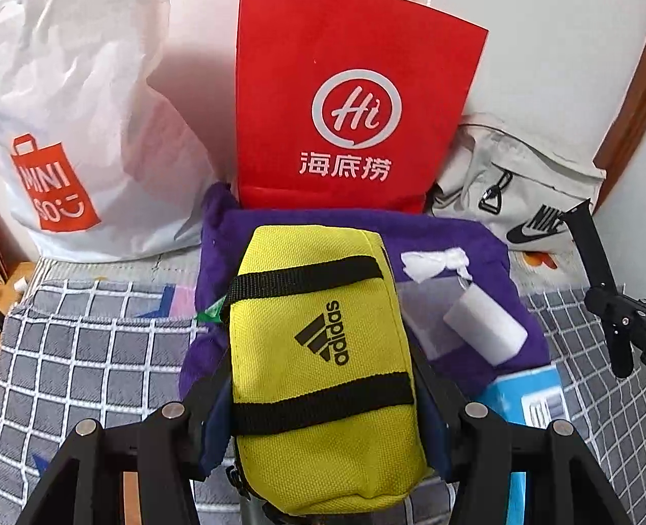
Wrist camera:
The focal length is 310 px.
1. Say how far the white Miniso plastic bag near x=74, y=120 is from the surface at x=78, y=343. [centimetres]
20.4 cm.
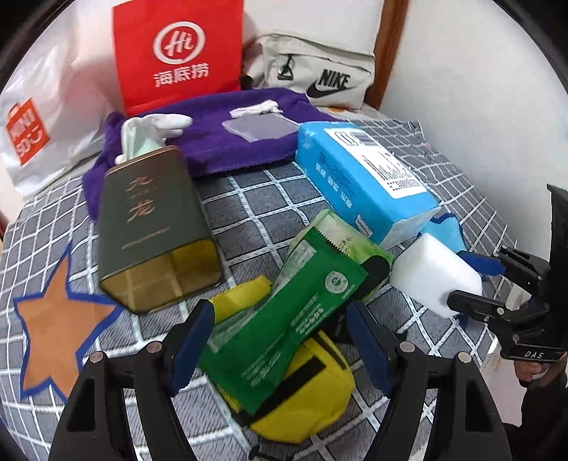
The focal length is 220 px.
2. Say how far the dark green box near x=153, y=223 is from the green packet near x=284, y=329. [centimetres]
10.1 cm.
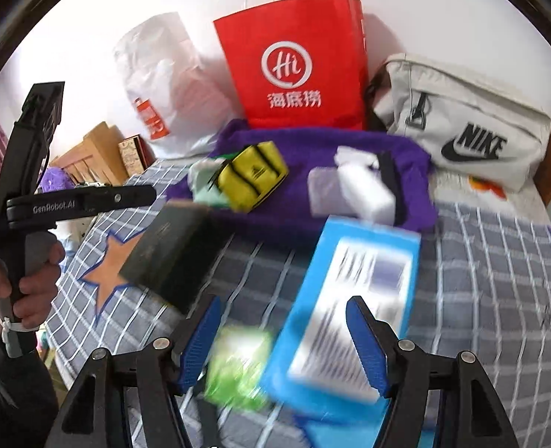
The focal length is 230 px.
3. Say how far the blue box near x=317, y=302 is from the towel near x=304, y=206. [centimetres]
15.7 cm.
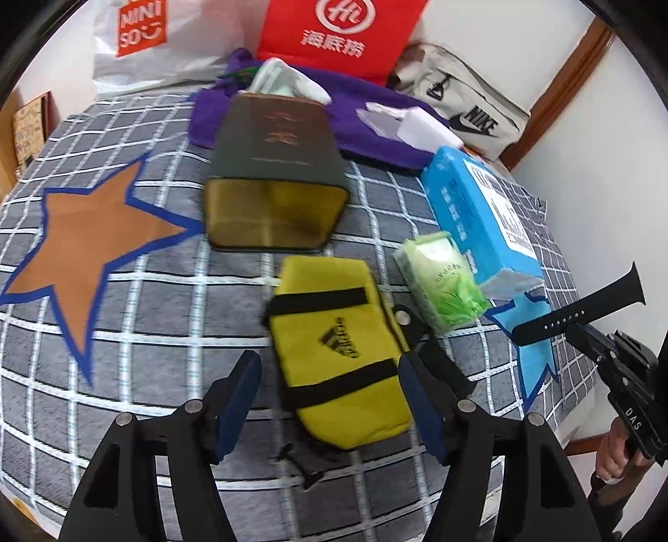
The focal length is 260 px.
4. Say how far the dark green tin near x=272, y=166 is from the surface at x=330, y=82. [centimetres]
32.6 cm.
